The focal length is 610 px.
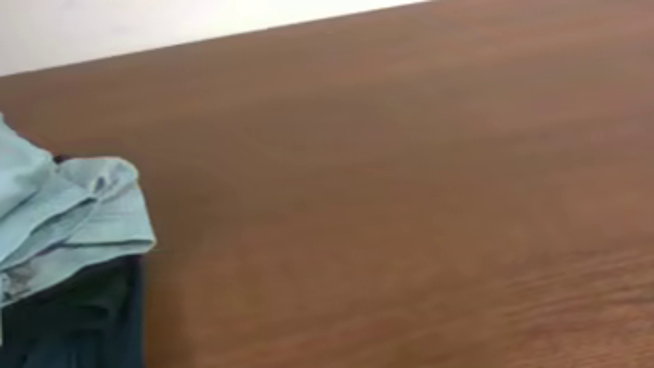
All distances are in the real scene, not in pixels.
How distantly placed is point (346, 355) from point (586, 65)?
1.106ft

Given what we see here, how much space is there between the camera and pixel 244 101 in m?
0.489

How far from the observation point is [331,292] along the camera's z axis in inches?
12.43

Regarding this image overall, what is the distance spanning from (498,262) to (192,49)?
1.233 feet

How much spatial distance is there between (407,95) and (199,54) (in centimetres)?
21.0

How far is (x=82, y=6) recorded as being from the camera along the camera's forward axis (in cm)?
55.5

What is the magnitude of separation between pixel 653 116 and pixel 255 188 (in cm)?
27.6

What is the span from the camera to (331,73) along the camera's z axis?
1.701ft

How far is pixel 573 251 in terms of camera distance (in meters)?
0.332

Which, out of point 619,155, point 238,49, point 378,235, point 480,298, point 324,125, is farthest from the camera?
point 238,49

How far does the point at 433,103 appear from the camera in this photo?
0.467m

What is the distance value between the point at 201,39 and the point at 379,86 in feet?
0.679

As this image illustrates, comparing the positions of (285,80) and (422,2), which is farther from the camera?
(422,2)

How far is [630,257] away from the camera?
32.8 centimetres

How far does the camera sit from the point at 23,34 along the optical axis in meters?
0.555

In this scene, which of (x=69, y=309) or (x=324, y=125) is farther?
(x=324, y=125)

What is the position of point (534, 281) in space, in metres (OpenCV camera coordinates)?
(0.105, 0.050, 0.316)

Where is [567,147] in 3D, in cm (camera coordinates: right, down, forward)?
(15.5, -2.3, 41.1)

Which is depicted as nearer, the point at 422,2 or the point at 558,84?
the point at 558,84

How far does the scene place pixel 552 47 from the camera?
53.0cm

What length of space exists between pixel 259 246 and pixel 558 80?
27.8cm

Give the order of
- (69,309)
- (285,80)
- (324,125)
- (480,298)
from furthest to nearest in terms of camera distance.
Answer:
1. (285,80)
2. (324,125)
3. (480,298)
4. (69,309)

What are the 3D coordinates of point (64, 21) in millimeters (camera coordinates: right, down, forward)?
(-248, -153, 558)
